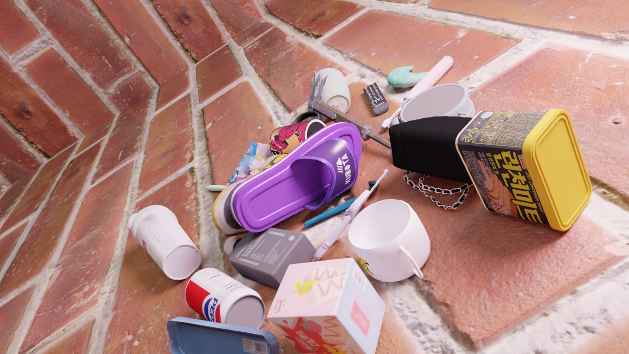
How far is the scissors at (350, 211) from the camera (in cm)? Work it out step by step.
Opposite edges: (384, 169), (314, 260)
Real size across the line of sight ≈ 16.4 cm
Apparent size = √((384 − 314)² + (260 − 169)²) = 115 px
Focal length ≈ 450 px
Depth = focal length × real size / apparent size = 450 × 16.4 / 115 = 64.2 cm
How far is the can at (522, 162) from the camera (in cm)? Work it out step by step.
Opposite edges: (465, 169), (586, 169)
Real size across the line of sight ≈ 13.9 cm
Apparent size = 586 − 465 = 121 px
Depth = focal length × real size / apparent size = 450 × 13.9 / 121 = 51.7 cm
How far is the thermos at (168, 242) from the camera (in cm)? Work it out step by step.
Opposite edges: (141, 209), (189, 276)
Real size across the line of sight ≈ 16.5 cm
Apparent size = √((189 − 141)² + (276 − 209)²) = 82 px
Depth = focal length × real size / apparent size = 450 × 16.5 / 82 = 90.5 cm
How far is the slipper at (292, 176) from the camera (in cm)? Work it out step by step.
Opposite edges: (238, 223), (361, 138)
Real size across the line of sight ≈ 24.4 cm
Apparent size = √((361 − 238)² + (223 − 138)²) = 150 px
Depth = focal length × real size / apparent size = 450 × 24.4 / 150 = 73.2 cm
